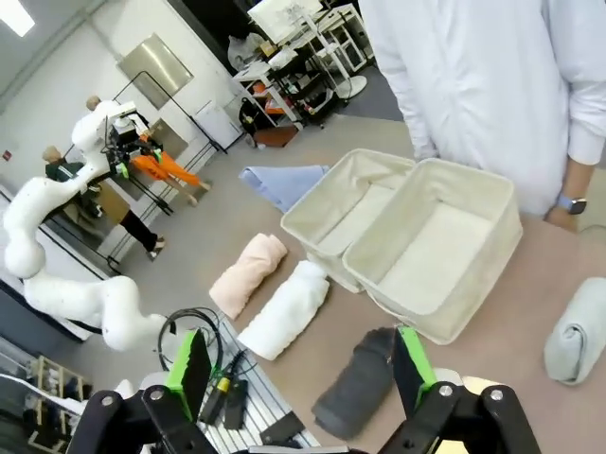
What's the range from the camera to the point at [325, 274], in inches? Approx. 30 in.
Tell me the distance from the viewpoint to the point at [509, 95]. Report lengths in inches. Approx. 18 in.
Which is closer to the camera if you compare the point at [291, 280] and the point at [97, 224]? The point at [291, 280].
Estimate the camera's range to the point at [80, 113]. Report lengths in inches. Approx. 136 in.
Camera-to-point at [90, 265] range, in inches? Approx. 149 in.
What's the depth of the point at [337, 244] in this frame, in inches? Approx. 33 in.
